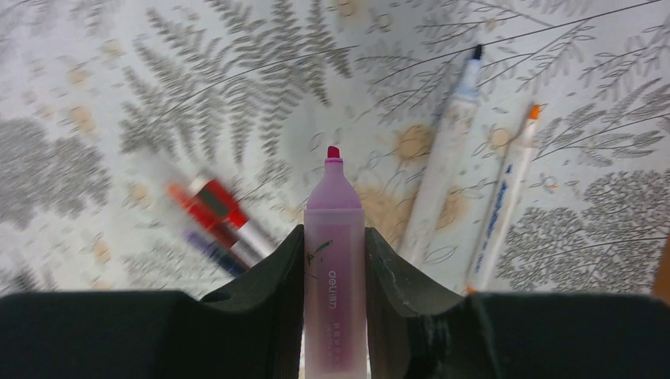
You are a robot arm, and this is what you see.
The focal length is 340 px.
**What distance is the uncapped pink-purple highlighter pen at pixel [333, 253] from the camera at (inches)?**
Estimated at 5 in.

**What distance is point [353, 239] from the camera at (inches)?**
Estimated at 5 in.

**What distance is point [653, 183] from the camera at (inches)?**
Estimated at 7 in.

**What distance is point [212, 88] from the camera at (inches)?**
Estimated at 8 in.

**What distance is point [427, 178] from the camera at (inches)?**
Estimated at 7 in.

